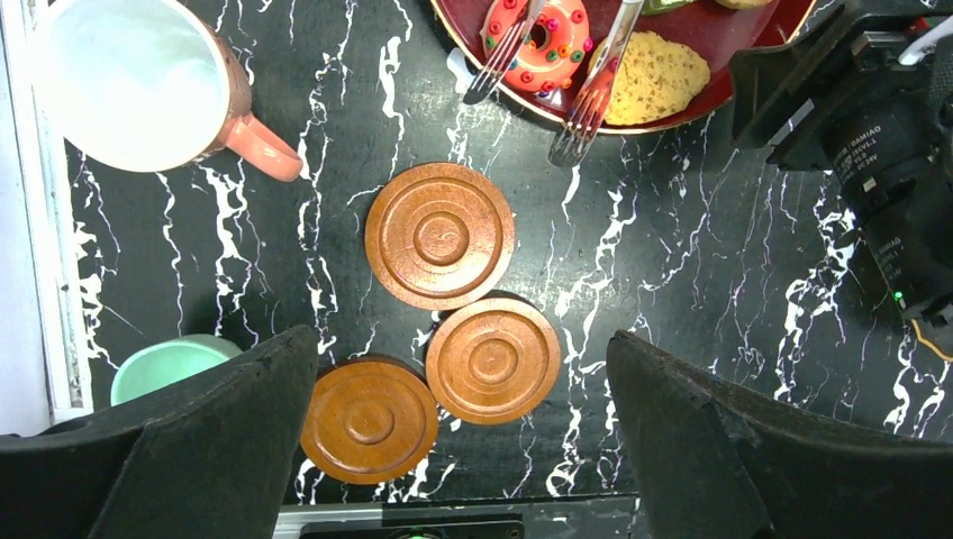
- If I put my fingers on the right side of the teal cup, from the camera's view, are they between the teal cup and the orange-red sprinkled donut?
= yes
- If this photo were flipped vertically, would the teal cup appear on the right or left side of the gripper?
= left
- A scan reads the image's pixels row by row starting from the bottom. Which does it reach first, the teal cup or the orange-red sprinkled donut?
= the teal cup
